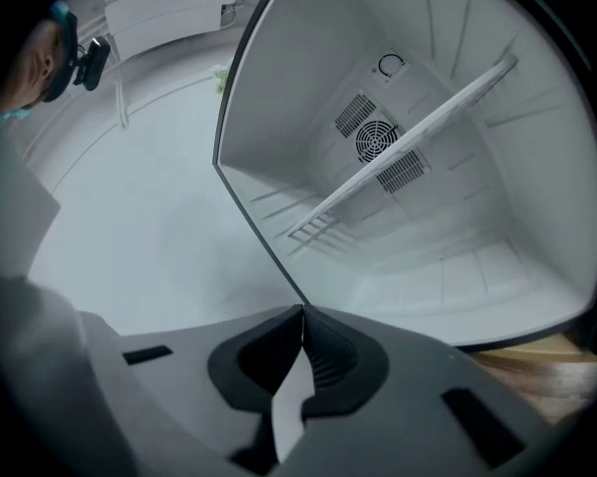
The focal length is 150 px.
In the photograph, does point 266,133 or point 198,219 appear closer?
point 266,133

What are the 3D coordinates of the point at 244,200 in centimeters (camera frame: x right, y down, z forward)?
(-10.1, -6.9, 25.9)

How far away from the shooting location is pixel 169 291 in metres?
0.387

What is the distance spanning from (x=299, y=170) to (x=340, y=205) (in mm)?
134

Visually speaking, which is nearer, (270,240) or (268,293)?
(270,240)

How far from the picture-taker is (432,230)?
0.763 ft

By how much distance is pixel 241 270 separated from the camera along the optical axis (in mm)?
464

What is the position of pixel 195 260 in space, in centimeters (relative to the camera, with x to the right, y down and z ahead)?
(-33.6, 7.4, 42.9)

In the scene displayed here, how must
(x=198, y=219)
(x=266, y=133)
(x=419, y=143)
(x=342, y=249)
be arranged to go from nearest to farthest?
(x=419, y=143)
(x=266, y=133)
(x=342, y=249)
(x=198, y=219)

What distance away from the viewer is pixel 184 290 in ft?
1.321

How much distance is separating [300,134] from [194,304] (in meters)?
0.580

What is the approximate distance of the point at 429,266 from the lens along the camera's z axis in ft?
0.745

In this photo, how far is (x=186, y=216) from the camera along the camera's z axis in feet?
1.446

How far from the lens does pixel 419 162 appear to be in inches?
7.82

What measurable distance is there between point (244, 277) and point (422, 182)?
528 mm

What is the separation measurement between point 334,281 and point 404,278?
0.476 feet

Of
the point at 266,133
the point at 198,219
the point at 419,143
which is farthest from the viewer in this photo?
the point at 198,219

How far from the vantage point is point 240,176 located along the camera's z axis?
26.7 cm

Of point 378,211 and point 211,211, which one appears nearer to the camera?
point 378,211

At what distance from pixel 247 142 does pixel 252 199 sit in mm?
111

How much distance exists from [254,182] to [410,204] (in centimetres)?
31.5

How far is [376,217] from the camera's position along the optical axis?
0.307 meters

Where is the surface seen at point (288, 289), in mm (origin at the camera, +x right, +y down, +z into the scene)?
(-36, 173, 492)
